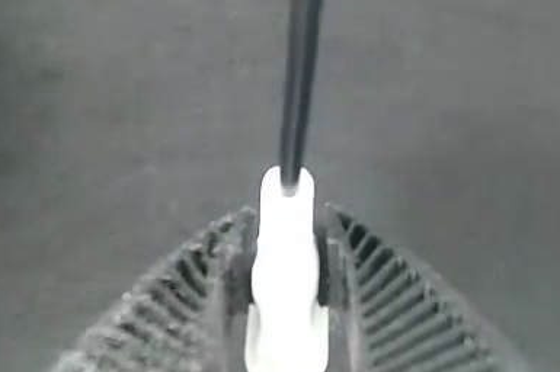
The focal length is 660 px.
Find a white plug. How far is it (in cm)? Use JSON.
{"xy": [288, 324], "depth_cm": 12.0}
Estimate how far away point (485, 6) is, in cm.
19.5
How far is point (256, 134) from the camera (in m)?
0.188
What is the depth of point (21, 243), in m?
0.184
